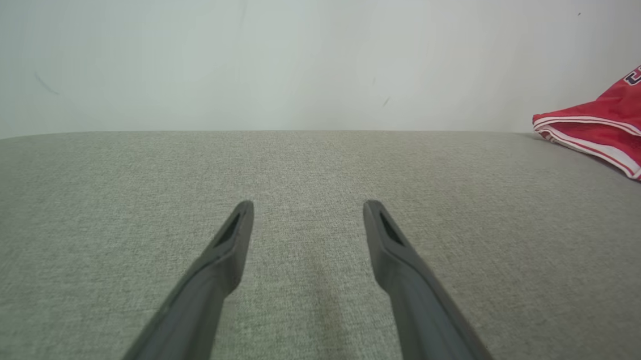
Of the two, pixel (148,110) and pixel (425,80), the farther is pixel (425,80).
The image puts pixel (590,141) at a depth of 37.4 cm.
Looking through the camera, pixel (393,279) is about 7.6 cm away.
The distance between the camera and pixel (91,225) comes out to 15.3 cm.
